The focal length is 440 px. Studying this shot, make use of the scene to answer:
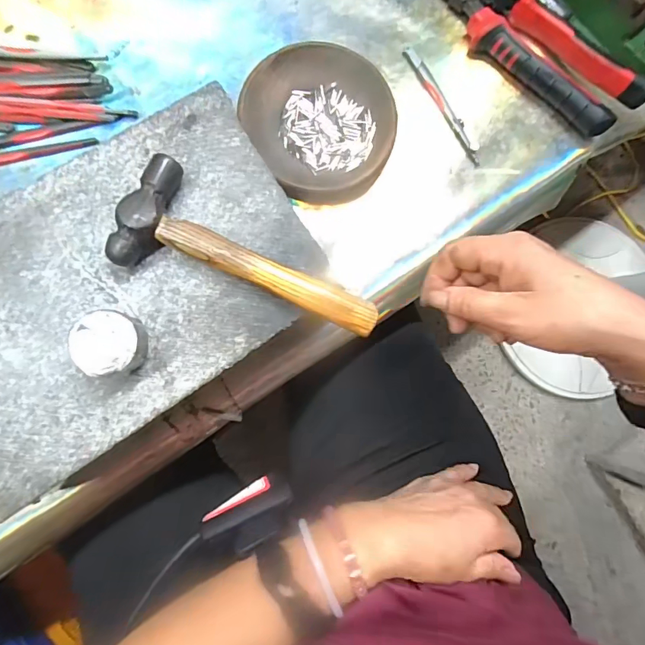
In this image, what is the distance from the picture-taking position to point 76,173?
0.253 meters

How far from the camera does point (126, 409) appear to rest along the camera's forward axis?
0.801 feet

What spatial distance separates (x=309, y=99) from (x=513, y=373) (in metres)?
0.728

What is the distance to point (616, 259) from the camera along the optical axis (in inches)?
32.67

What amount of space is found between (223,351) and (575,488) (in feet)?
2.931

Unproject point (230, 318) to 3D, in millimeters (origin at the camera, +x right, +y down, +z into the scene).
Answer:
(-53, -2, 256)

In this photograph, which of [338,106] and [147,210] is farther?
[338,106]

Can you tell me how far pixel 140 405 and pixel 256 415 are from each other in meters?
0.662

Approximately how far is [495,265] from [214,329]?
17.3 centimetres

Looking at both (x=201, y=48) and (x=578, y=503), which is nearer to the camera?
(x=201, y=48)

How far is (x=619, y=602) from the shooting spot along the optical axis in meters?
0.878

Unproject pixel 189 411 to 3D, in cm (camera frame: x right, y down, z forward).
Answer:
(-9.2, 6.1, 30.2)

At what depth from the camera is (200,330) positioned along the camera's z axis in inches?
9.96

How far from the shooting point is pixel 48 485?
238 mm

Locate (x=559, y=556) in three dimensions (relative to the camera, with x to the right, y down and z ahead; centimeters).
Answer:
(46.8, 46.2, 86.5)

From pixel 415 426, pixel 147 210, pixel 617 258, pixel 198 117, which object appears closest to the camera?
pixel 147 210

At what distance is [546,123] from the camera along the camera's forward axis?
35.2 cm

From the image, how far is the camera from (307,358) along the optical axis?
1.075ft

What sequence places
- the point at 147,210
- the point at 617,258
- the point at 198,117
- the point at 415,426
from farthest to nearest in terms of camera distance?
the point at 617,258 → the point at 415,426 → the point at 198,117 → the point at 147,210

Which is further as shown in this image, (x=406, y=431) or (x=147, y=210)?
(x=406, y=431)

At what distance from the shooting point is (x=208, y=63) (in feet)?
1.101

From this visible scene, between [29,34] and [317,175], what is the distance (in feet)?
0.755

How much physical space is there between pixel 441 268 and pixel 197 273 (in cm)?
15.9
